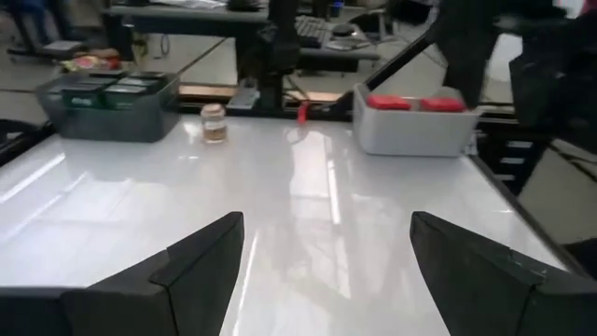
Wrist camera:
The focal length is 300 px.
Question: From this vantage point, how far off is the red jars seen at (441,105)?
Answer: 498 millimetres

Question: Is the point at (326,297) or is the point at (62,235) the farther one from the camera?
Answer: The point at (62,235)

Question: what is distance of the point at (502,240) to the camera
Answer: 355 millimetres

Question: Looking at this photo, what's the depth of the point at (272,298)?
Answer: 278 millimetres

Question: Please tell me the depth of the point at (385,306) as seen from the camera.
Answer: 276 millimetres

